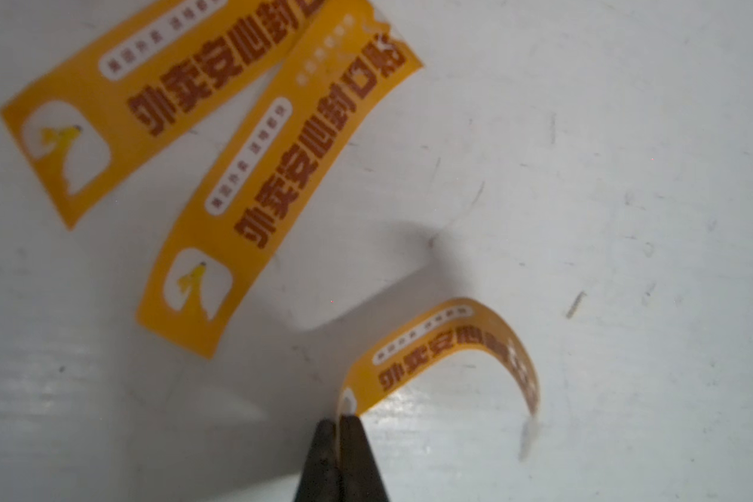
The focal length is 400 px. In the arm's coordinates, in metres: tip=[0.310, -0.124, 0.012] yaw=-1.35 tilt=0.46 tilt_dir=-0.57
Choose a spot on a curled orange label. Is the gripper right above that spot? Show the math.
Curled orange label: at (441, 346)
Going straight down, the gripper lands at: (333, 431)
Gap right in the picture ≈ 0.029 m
Gap up in the picture ≈ 0.015 m
Picture right, in the arm's axes = (cos(yaw), sin(yaw)) = (cos(-1.35), sin(-1.35)) = (0.219, -0.976)
Picture up, in the arm's axes = (-sin(yaw), cos(yaw)) = (0.976, 0.219)
Move = gap right · picture right + gap up · picture up = 0.029 · (0.219, -0.976) + 0.015 · (0.976, 0.219) = (0.021, -0.025) m
Goal = tip + move = (0.310, -0.124) + (0.021, -0.025) = (0.331, -0.149) m
Distance to move = √(0.021² + (-0.025)²) = 0.033 m
Lined up (within 0.02 m)? 0.033 ≥ 0.02, so no
